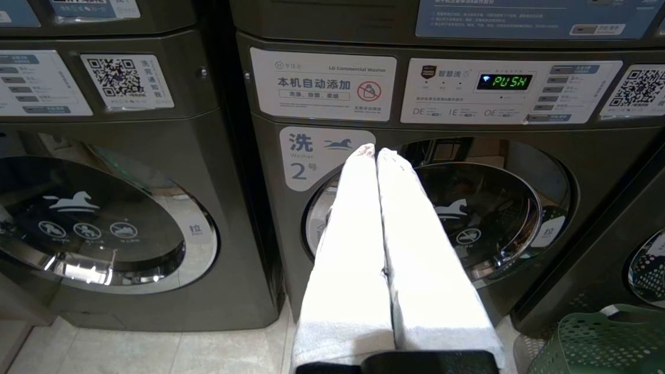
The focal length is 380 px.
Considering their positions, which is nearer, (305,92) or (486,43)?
(486,43)

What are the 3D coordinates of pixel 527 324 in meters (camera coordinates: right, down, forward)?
(0.608, 0.429, 1.191)

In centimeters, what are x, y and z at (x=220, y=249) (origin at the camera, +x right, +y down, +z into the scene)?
(-25.3, 14.2, 89.1)

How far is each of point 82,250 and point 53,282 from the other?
200 mm

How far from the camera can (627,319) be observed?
0.950 metres

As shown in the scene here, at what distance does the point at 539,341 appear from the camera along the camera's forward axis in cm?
122.1

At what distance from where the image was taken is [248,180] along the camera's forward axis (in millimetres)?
791

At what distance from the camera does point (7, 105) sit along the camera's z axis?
22.10 inches

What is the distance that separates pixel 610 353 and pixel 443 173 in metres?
0.873

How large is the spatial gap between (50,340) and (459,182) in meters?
1.347

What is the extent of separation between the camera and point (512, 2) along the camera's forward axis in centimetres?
43.2

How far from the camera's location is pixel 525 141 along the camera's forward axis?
59.9 centimetres

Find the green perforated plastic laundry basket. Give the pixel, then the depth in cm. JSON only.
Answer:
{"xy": [615, 352], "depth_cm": 107.2}

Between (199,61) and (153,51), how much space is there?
0.059 meters

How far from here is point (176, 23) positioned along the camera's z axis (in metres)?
0.494

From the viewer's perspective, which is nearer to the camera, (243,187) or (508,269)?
(243,187)

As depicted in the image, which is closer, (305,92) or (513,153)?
(305,92)

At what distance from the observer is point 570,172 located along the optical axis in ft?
2.184
